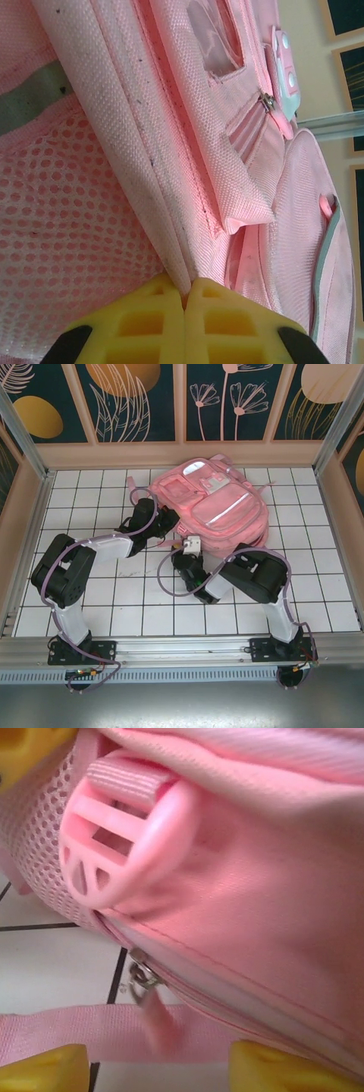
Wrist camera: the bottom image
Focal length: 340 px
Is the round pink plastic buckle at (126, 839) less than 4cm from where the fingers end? No
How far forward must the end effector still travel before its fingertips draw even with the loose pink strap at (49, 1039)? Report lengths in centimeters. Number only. 3.8
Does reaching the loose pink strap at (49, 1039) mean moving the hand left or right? left
